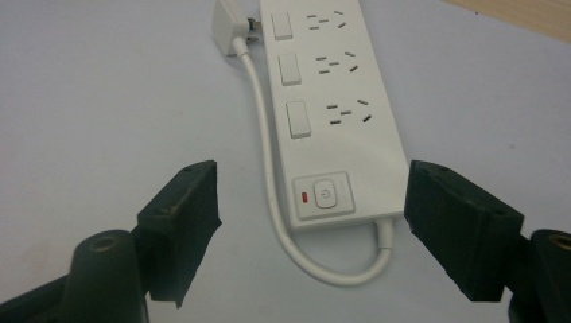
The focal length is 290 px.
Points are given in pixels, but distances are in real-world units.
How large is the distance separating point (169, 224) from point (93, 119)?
0.228 m

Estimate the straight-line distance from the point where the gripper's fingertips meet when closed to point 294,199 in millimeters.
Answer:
81

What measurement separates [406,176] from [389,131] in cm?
3.5

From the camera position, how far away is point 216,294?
19.6cm

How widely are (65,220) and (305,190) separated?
0.179 meters

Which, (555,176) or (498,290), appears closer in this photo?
(498,290)

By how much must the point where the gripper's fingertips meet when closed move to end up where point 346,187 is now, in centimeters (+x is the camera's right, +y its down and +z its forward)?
(3.2, 1.1, 8.1)

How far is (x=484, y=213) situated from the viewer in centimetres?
6.7

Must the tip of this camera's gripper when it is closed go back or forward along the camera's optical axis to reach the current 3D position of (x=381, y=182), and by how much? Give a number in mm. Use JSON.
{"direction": "forward", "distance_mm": 82}

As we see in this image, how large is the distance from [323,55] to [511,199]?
0.176 metres

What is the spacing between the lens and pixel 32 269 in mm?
204

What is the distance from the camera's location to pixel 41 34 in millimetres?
277

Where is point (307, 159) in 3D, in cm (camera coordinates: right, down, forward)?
(1.6, -0.1, 20.1)

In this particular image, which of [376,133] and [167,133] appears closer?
[376,133]

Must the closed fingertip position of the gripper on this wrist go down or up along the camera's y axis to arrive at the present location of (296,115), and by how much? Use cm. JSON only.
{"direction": "up", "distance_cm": 4.0}

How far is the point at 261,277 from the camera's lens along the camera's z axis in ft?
0.654

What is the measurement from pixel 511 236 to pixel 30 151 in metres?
0.309

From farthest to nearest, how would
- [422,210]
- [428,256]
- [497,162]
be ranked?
[497,162]
[428,256]
[422,210]

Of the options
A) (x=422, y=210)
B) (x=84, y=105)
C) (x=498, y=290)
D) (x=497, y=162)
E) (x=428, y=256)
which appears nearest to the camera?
(x=498, y=290)

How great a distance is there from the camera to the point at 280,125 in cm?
21.1

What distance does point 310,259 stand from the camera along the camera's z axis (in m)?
0.200

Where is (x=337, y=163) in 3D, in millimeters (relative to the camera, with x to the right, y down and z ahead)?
(36, 2, 200)

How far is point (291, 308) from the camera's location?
0.192 m

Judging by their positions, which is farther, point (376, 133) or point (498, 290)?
point (376, 133)

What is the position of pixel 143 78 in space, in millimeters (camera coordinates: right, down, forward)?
(-125, -73, 257)

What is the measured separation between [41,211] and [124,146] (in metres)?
0.076

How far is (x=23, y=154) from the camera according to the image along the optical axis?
235 mm
